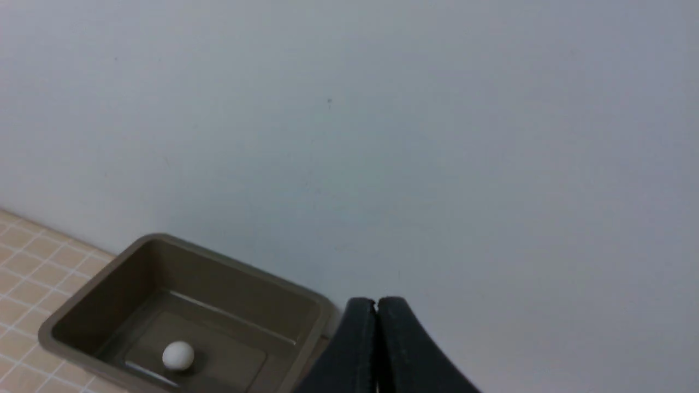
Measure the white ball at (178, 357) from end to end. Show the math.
True size ~ 3.7 cm
Edge pixels: (178, 341), (178, 370)
Size in pixels = 370 - 341 = 29 px
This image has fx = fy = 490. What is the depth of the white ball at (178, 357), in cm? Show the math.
Distance = focal length * true size / size in pixels = 490 * 3.7 / 29 = 62.5 cm
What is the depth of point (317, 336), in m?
0.652
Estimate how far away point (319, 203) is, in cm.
58.0
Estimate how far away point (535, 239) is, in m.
0.502
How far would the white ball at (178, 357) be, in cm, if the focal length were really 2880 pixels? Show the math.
Distance = focal length * true size / size in pixels = 2880 * 3.7 / 29 = 367.4 cm
